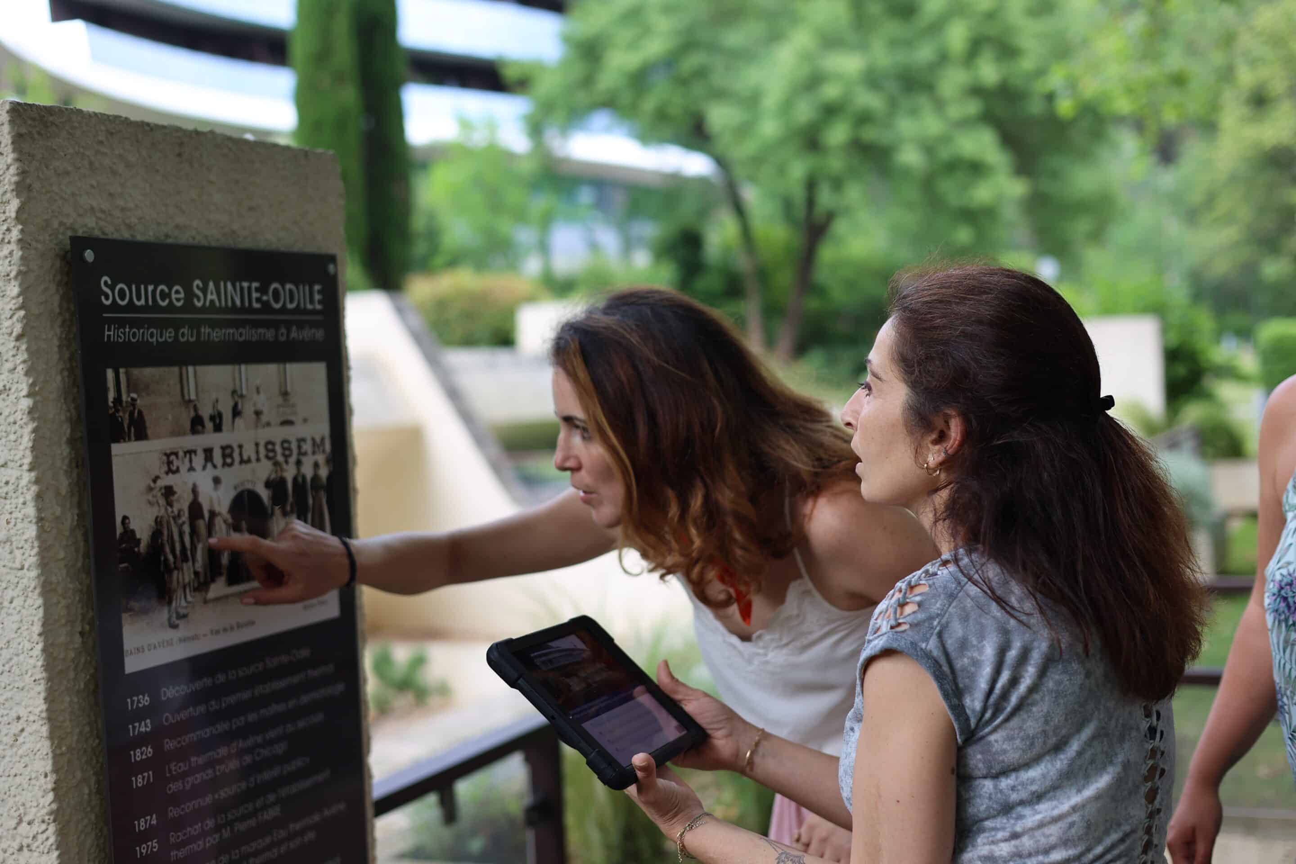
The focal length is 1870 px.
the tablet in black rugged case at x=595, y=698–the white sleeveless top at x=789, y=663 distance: 0.3m.
